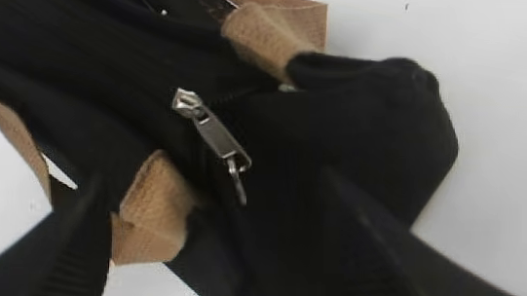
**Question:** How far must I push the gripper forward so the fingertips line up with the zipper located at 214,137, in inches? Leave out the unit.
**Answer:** 3.0

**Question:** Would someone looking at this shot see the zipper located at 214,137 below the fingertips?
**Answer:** No.

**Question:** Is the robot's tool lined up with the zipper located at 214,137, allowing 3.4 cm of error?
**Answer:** Yes.

